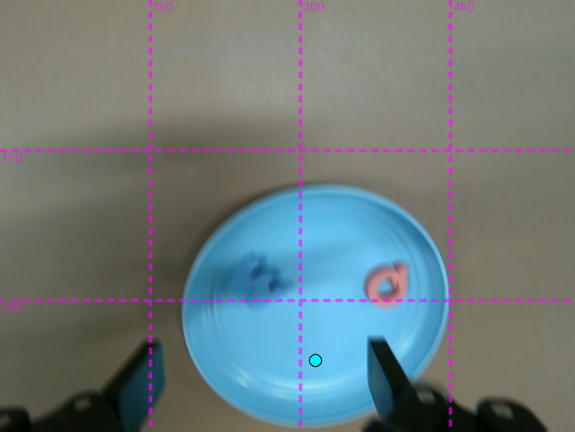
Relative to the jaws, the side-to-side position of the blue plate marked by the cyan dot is 34 millimeters to the right.
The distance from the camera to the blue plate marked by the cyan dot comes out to 289 millimeters.
